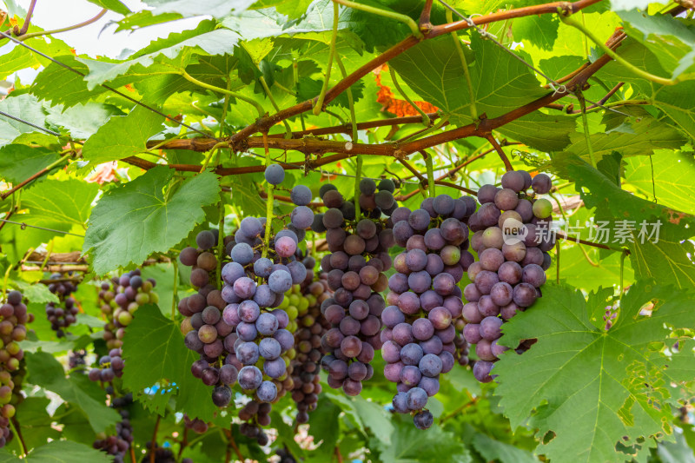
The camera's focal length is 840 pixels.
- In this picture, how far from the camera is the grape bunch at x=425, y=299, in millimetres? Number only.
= 699
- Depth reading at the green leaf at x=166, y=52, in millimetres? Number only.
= 684
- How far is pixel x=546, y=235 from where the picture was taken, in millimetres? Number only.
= 679
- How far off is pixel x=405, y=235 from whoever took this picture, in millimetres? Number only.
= 741
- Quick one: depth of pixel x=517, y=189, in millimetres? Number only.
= 698
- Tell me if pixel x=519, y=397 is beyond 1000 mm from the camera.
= no
